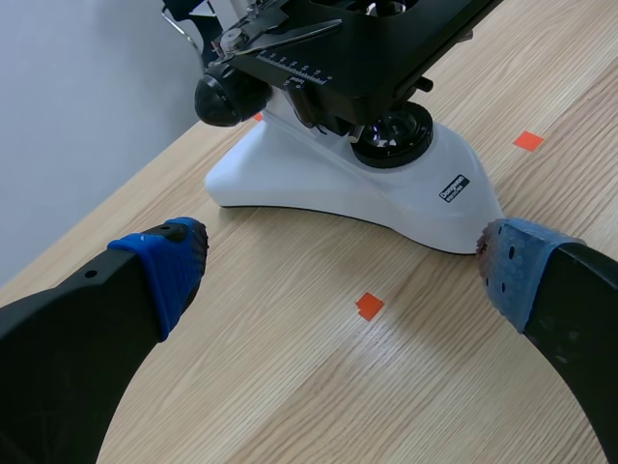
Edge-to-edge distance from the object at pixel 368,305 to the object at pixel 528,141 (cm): 20cm
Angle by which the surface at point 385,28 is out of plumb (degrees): 85 deg
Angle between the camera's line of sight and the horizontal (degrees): 51 deg
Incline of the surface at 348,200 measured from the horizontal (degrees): 82 deg
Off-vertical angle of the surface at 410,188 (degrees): 62 deg
